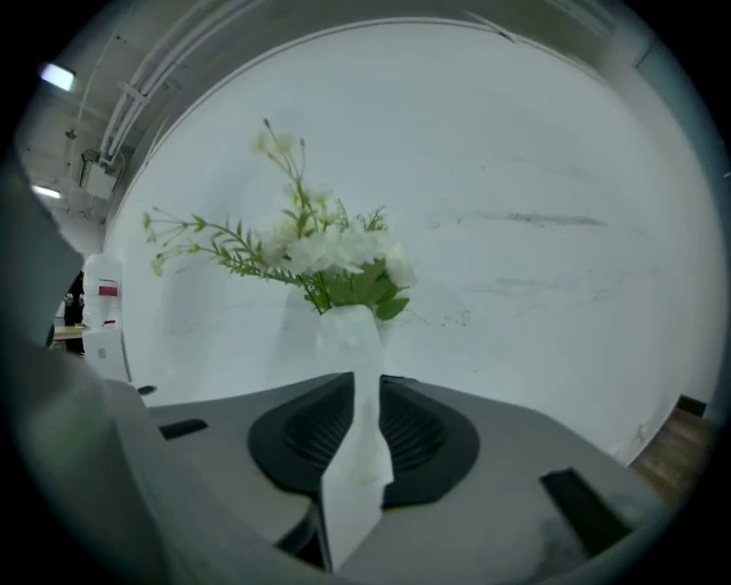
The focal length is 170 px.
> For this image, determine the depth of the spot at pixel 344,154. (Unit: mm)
277
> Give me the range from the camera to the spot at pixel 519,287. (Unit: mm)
209
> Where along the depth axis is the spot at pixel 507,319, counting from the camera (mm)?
209
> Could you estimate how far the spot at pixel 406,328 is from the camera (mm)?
234
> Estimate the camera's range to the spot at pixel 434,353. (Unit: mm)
224
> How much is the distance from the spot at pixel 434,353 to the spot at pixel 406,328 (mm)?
54
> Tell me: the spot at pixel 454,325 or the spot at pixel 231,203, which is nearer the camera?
spot at pixel 454,325
